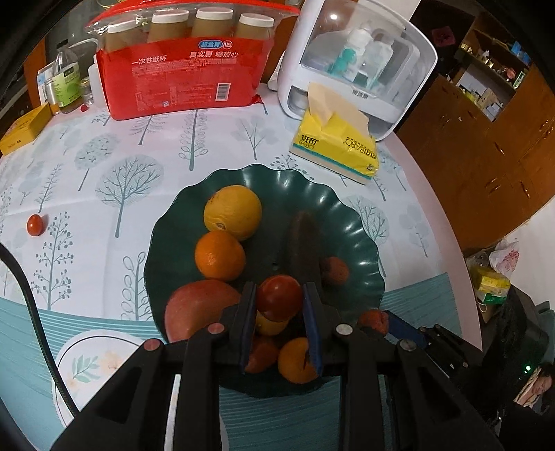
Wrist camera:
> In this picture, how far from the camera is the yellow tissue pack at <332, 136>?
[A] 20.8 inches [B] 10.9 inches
B
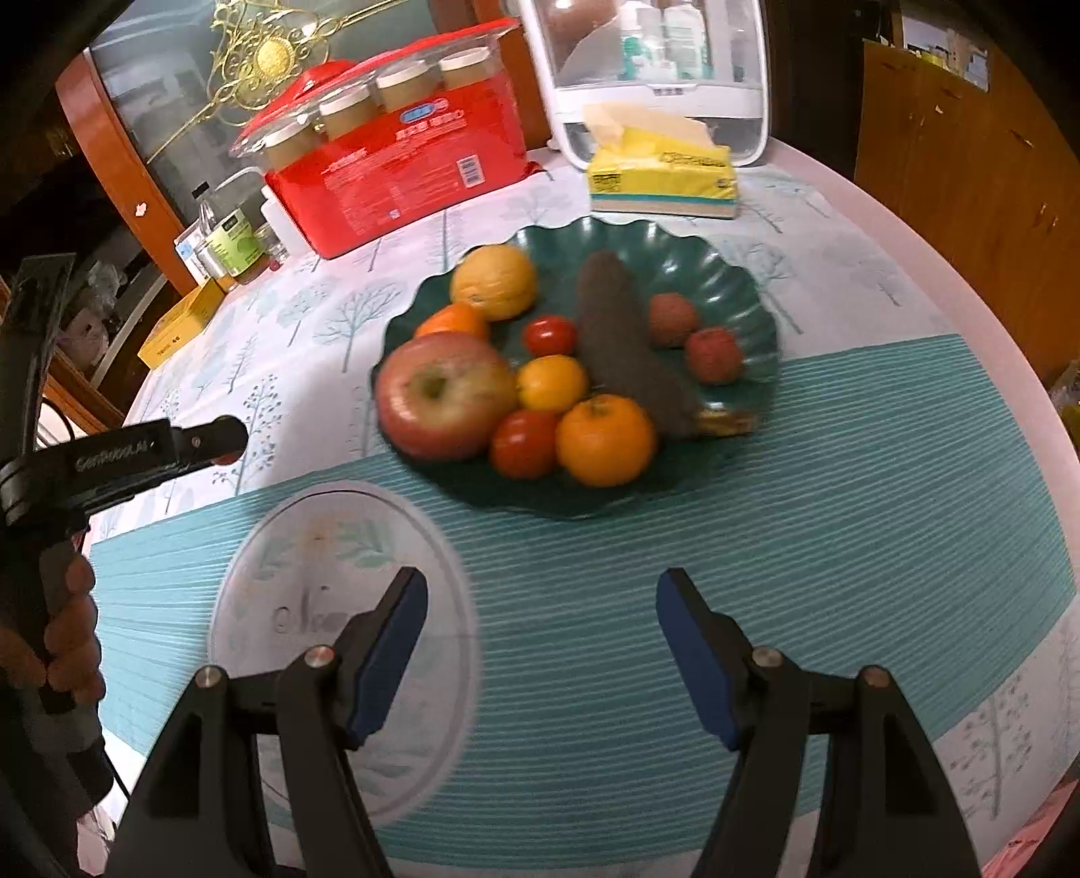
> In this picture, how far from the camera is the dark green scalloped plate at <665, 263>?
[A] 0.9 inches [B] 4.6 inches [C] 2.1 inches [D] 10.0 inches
D
